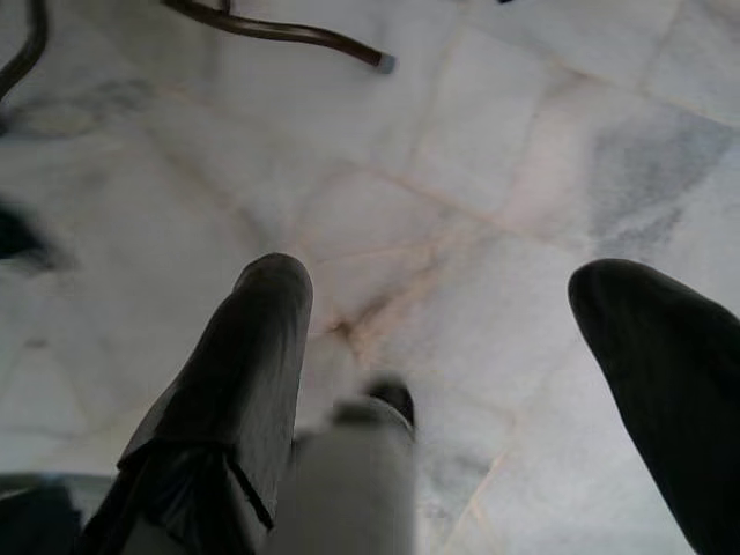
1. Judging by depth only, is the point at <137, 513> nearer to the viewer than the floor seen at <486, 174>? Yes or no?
yes
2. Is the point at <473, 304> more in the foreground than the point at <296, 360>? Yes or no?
no
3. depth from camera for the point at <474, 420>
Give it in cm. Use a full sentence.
Along the camera's viewing axis, the point at <474, 420> is 59.8 cm out.
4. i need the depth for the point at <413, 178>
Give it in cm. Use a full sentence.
Looking through the camera, the point at <413, 178> is about 64.4 cm away.
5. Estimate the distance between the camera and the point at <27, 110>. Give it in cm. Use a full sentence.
The range from the camera to the point at <27, 110> is 86.4 cm.
